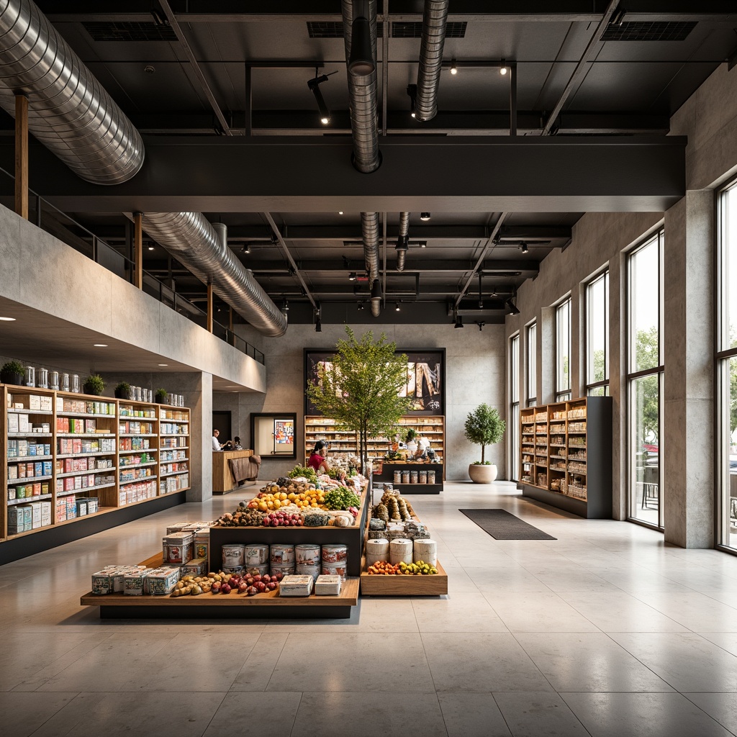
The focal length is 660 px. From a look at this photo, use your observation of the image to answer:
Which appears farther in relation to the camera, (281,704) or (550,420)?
(550,420)

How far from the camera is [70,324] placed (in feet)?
25.5

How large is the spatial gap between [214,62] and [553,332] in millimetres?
11273

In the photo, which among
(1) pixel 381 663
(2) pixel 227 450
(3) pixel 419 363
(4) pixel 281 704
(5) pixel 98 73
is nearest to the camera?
(4) pixel 281 704

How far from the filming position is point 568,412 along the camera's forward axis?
13.2 meters

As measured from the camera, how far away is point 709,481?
8.45 meters

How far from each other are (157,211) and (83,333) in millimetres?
1857

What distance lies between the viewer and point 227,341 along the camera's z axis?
1691 cm

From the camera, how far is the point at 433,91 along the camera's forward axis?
7008mm

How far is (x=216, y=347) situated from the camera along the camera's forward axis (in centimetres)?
1533

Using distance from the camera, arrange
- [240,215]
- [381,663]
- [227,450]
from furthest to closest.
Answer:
[227,450] → [240,215] → [381,663]

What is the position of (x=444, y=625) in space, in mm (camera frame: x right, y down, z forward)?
(591, 2001, 5168)

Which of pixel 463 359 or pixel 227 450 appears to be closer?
pixel 227 450

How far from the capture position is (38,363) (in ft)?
39.1

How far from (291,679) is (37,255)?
512 cm

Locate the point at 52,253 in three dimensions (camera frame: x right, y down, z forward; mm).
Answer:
(-3431, -1245, 7207)

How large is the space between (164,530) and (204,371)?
15.8ft

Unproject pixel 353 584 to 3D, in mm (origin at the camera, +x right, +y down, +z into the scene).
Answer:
(-131, 1836, 5641)

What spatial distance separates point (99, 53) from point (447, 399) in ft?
52.5

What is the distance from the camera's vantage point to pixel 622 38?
22.6ft

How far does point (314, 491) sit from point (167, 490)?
713 cm

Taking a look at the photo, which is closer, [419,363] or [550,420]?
[550,420]

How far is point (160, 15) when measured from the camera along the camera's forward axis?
239 inches
